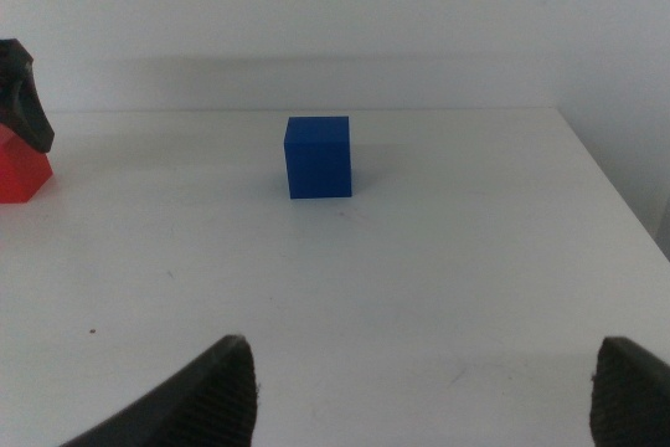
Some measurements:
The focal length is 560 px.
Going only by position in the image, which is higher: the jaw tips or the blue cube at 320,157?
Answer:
The blue cube at 320,157
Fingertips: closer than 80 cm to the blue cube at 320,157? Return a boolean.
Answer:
True
